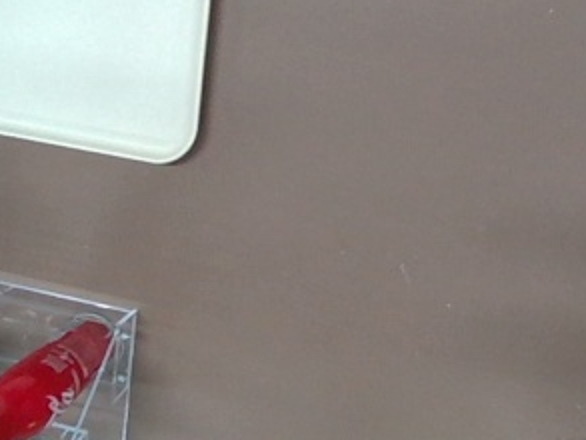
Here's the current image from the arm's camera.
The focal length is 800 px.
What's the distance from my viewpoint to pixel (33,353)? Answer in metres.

Pixel (33,353) sits about 0.629 metres away.

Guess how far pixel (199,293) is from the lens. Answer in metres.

It's 0.660 metres away.

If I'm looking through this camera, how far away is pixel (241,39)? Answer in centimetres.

59.3 centimetres or so.

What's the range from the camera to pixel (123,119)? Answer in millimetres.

The depth is 628 millimetres.

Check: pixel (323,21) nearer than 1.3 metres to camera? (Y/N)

Y

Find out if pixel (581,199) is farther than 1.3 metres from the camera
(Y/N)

N

